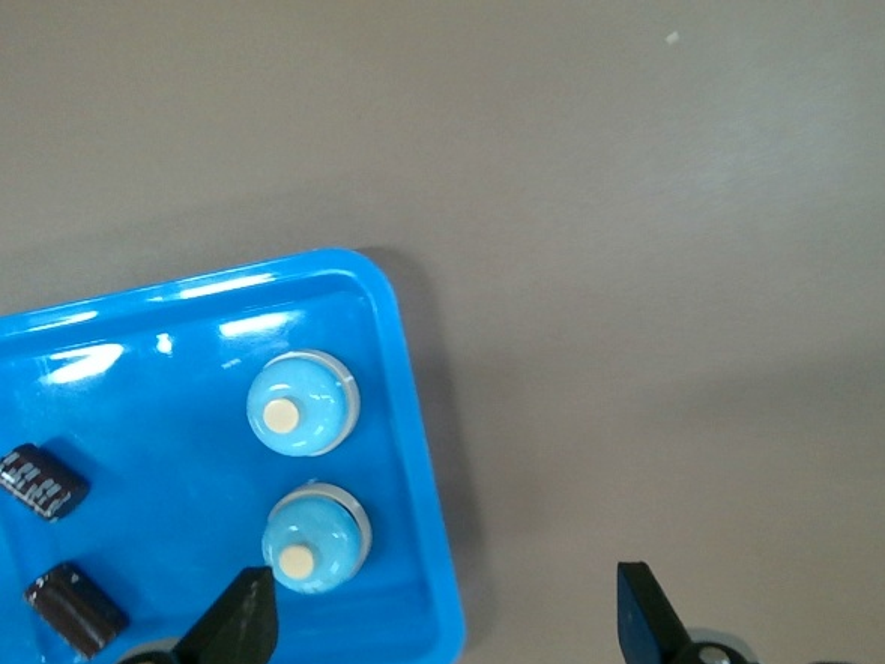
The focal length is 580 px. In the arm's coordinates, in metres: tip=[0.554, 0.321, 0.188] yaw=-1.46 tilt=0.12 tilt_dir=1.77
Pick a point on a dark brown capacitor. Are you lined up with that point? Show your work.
Dark brown capacitor: at (65, 597)
Where the gripper would land: (500, 422)
Error right in the image ≈ -0.270 m
Error up in the image ≈ -0.107 m
Image right, in the arm's axes = (cos(yaw), sin(yaw)) = (cos(-1.46), sin(-1.46)) = (0.111, -0.994)
Image up, in the arm's axes = (-sin(yaw), cos(yaw)) = (0.994, 0.111)
Move = error right * image right + error up * image up = -0.270 * (0.111, -0.994) + (-0.107) * (0.994, 0.111) = (-0.136, 0.257) m
Goal = tip + move = (0.554, 0.321) + (-0.136, 0.257) = (0.418, 0.578) m
Length of the move = sqrt((-0.136)^2 + 0.257^2) = 0.291 m
Lined up (within 0.02 m)? 0.291 >= 0.02, so no
